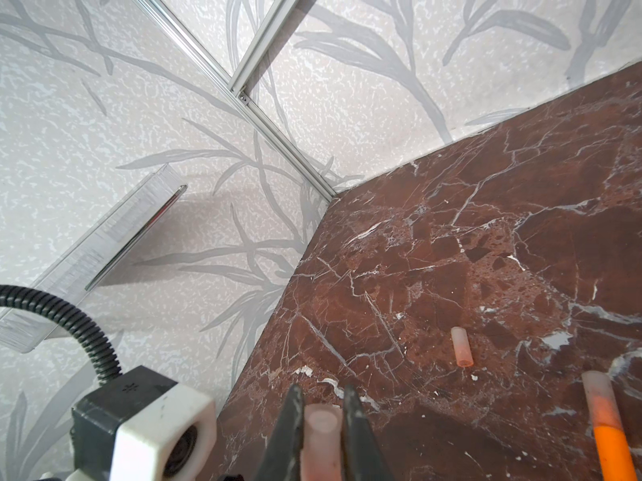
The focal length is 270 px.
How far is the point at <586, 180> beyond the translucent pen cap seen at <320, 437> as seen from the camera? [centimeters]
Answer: ~24.4 centimeters
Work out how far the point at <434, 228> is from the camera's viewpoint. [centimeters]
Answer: ~44.1 centimeters
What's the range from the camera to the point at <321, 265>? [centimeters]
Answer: ~63.8 centimeters
